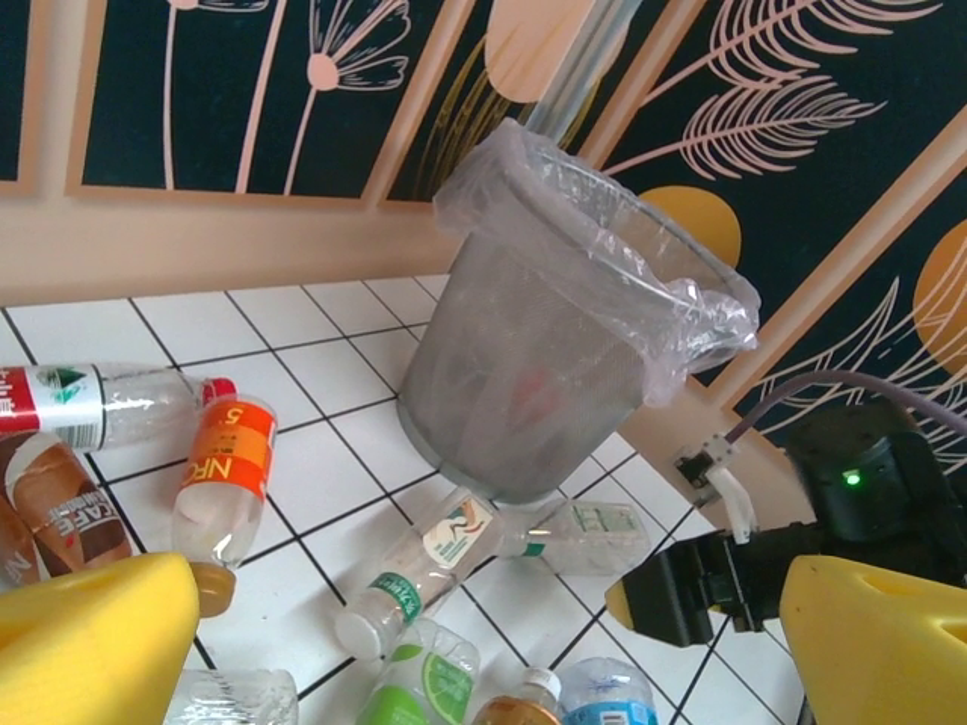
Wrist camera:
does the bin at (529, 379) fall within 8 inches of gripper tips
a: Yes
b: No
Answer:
b
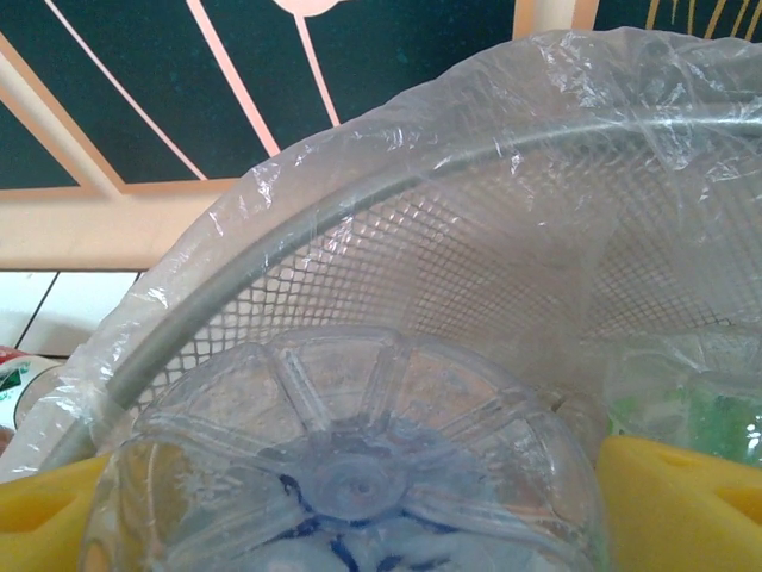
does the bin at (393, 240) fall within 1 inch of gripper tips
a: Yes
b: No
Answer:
b
